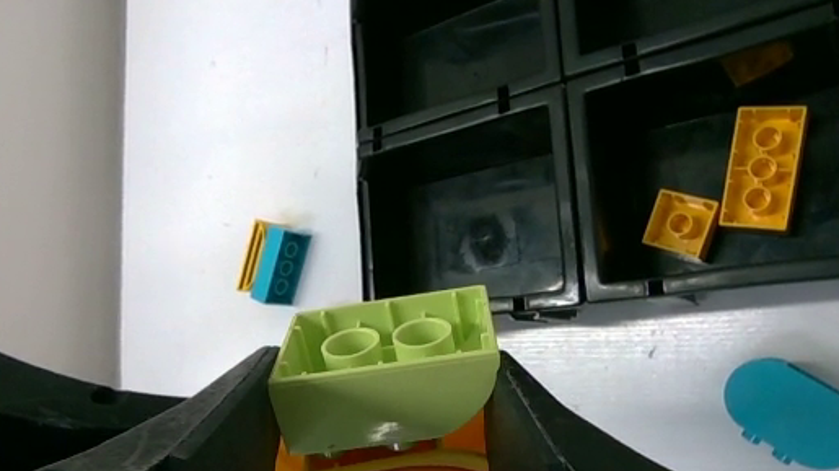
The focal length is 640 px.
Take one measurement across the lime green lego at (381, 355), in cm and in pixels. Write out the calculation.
True size ≈ 3.3 cm
Opposite edges: (373, 301), (394, 443)
Apparent size = √((394 - 373)² + (443 - 301)²) = 144 px
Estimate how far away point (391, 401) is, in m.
0.136
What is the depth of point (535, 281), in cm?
42.2
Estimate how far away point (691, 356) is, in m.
0.366
